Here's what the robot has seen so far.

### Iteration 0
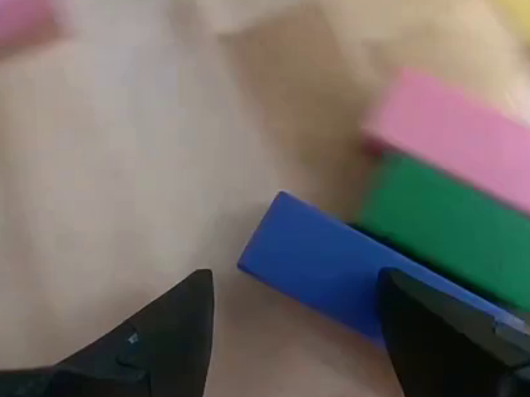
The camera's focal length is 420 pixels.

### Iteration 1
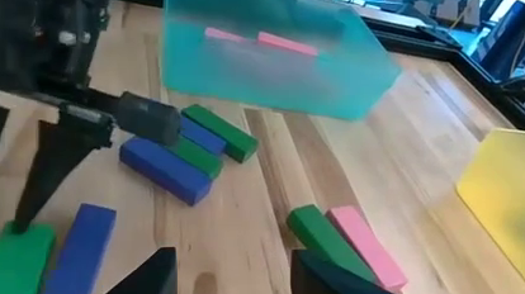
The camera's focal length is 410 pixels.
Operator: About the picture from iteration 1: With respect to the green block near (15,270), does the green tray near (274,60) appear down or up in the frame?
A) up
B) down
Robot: A)
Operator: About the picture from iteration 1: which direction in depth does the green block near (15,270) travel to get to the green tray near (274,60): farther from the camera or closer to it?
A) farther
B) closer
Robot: A)
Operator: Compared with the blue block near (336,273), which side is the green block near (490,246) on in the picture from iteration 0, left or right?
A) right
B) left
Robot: A)
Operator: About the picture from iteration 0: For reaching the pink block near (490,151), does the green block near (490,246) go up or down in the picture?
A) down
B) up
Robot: B)
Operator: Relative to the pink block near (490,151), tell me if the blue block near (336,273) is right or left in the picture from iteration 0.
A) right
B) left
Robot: B)
